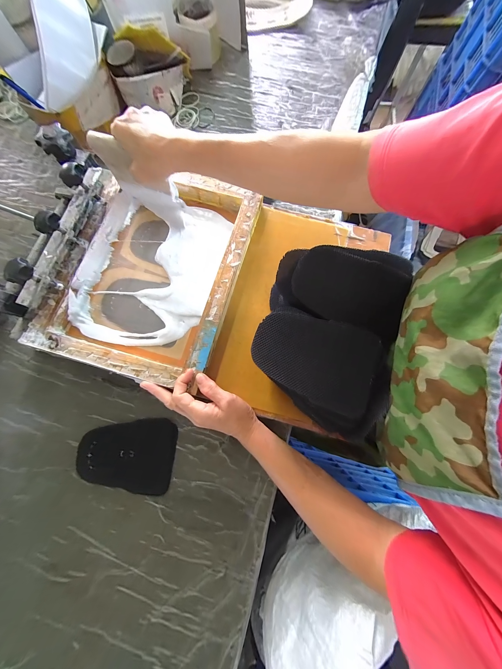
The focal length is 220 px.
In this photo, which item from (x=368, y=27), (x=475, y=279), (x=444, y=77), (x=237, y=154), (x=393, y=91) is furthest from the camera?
(x=393, y=91)

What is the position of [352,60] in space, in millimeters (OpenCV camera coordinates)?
(250, -679, 541)

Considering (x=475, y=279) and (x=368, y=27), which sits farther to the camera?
(x=368, y=27)

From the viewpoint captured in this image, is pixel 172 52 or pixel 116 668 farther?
pixel 172 52

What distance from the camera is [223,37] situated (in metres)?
0.56

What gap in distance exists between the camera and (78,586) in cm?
31.7

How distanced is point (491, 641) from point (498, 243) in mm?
272

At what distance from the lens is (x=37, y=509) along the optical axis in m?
0.34

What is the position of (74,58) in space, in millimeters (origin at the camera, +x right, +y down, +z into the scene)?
(-336, -526, 416)

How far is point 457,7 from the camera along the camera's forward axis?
0.83 meters

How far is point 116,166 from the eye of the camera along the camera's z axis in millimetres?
330

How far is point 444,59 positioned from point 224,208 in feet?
3.54

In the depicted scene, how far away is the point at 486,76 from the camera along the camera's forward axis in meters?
0.57

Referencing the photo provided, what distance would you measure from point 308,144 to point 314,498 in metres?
0.41

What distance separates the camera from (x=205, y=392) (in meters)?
0.30

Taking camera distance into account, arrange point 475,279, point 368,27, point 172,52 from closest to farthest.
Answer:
point 475,279, point 172,52, point 368,27

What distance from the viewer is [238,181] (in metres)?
0.29

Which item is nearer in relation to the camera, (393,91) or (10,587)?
(10,587)

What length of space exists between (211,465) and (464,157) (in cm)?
45.3

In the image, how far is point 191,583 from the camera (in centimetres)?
31.7

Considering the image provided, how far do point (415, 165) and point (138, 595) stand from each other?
0.62 metres

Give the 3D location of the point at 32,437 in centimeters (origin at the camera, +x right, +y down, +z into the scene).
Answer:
(-36.8, 17.3, 36.8)

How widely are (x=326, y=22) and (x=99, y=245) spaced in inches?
32.63
